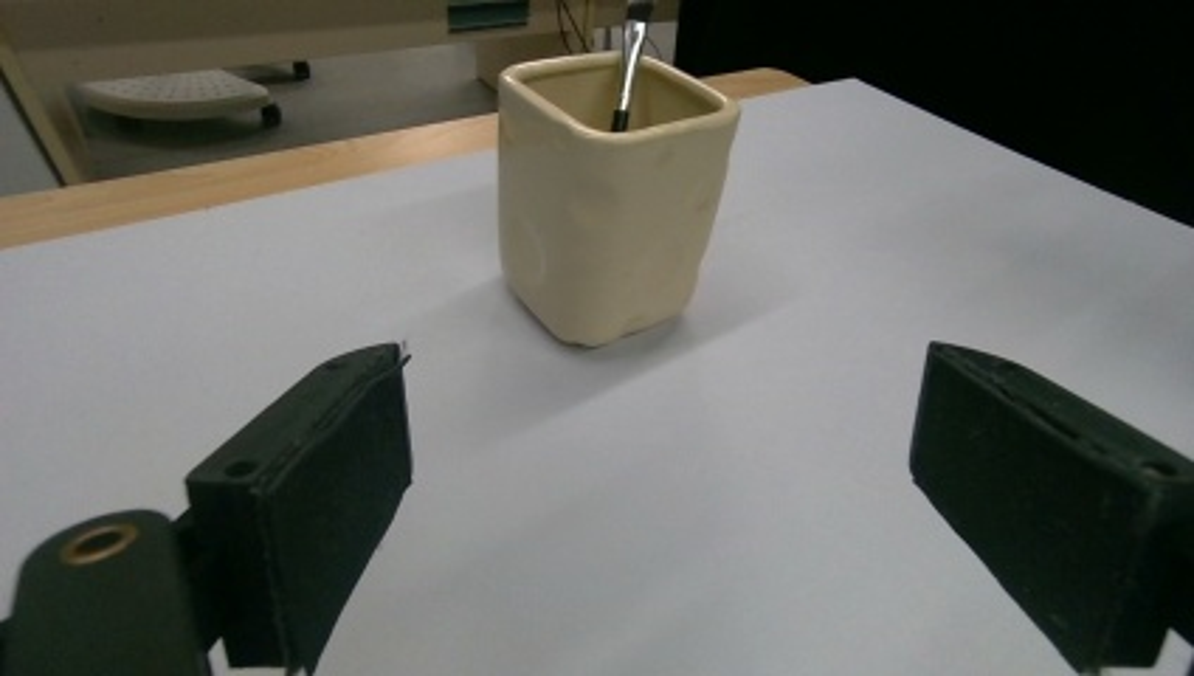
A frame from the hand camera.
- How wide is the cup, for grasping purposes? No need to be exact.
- Approximately 96 millimetres.
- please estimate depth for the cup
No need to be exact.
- About 227 millimetres from the camera.
